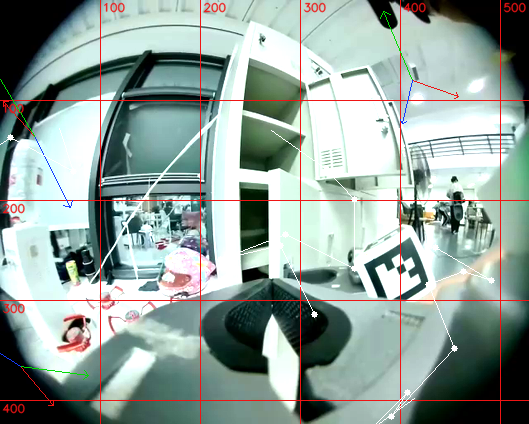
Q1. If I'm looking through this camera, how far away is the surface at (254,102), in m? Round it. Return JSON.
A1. {"result_m": 0.47}

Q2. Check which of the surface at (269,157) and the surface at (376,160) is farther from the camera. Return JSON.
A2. {"result": "surface at (269,157)"}

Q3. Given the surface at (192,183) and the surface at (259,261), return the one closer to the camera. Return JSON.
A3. {"result": "surface at (259,261)"}

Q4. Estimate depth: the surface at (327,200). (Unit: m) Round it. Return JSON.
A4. {"result_m": 0.39}

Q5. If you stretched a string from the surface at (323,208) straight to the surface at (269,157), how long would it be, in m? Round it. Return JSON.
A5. {"result_m": 0.43}

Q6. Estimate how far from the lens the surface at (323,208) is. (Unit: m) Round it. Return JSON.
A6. {"result_m": 0.38}

